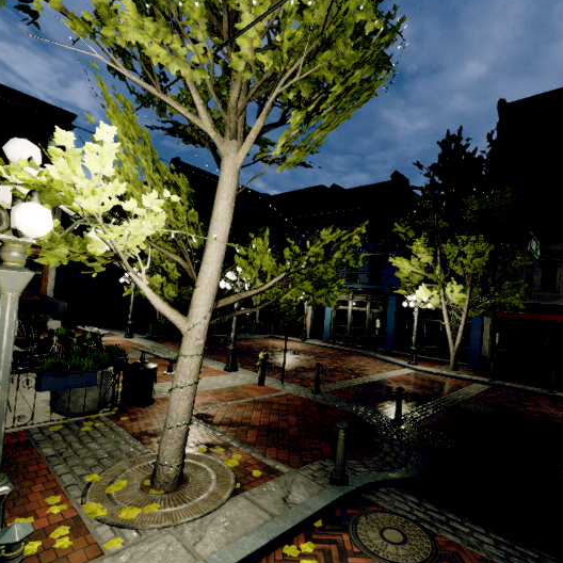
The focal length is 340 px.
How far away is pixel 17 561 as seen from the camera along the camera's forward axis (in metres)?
2.32

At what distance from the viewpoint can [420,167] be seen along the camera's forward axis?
16.9 meters

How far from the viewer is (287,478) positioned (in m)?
4.84

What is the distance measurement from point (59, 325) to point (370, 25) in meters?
20.7

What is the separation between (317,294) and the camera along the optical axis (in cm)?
525

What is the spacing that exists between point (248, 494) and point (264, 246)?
12.6ft

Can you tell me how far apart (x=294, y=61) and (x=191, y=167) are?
2853 cm

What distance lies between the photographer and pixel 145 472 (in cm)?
476

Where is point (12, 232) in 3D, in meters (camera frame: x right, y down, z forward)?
(-2.15, -0.38, 2.90)

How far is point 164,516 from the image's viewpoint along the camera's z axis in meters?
3.84

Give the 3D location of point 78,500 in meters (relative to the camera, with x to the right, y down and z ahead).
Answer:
(-2.38, 2.59, 4.08)

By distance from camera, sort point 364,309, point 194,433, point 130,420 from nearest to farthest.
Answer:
point 194,433 → point 130,420 → point 364,309

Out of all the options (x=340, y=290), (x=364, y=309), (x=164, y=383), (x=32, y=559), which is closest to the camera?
(x=32, y=559)

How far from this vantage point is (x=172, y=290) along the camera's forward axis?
20.1m

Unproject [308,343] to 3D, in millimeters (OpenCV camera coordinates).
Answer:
(1875, 4232, 22636)

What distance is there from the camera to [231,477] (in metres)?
4.77

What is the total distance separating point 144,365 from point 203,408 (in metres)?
1.60

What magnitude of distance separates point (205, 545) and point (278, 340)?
2028 cm

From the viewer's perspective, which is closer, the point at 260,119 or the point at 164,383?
the point at 260,119

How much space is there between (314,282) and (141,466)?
3.65 meters

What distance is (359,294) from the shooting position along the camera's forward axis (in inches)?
910

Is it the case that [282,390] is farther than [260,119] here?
Yes

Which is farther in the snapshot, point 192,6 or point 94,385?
point 94,385
